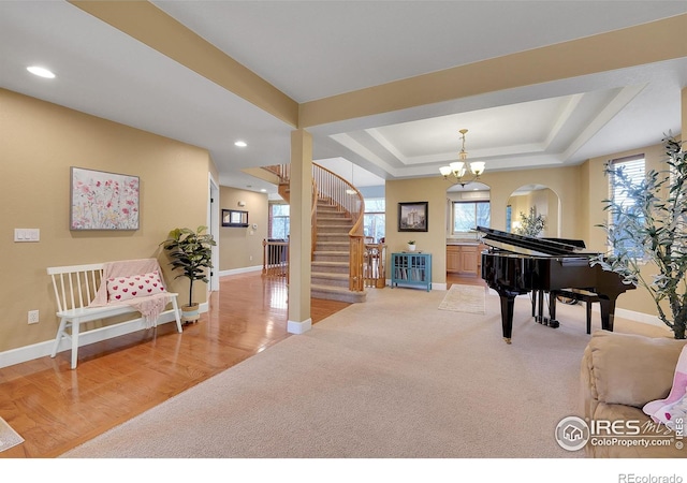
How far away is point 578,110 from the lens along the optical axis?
3.29m

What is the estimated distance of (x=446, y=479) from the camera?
128cm

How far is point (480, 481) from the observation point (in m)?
1.22

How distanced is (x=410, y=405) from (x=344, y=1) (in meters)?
2.73

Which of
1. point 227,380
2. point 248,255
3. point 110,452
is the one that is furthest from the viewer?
point 248,255

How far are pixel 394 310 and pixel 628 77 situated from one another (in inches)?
138

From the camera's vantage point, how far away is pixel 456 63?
2467mm

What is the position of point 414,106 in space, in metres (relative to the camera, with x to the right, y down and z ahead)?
(0.68, -1.29, 2.65)

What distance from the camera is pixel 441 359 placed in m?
2.64

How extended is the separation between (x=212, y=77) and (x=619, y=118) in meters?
4.18

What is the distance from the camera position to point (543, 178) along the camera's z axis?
17.1ft

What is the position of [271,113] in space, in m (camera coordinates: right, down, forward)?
(-0.75, -1.33, 2.86)

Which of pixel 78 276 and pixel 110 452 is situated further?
pixel 78 276

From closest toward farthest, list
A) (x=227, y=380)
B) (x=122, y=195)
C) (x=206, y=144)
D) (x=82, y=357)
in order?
(x=227, y=380) < (x=82, y=357) < (x=122, y=195) < (x=206, y=144)

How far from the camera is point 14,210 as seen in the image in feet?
8.14

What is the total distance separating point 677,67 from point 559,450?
9.07ft

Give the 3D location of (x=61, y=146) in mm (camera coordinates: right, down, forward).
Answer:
(-2800, -944, 2750)

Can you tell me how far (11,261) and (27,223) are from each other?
1.16ft

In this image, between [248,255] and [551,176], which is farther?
[248,255]

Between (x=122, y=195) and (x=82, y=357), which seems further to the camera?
(x=122, y=195)

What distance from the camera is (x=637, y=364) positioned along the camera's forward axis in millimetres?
1199

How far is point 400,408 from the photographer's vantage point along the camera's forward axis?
1866 millimetres

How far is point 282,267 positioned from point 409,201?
165 inches
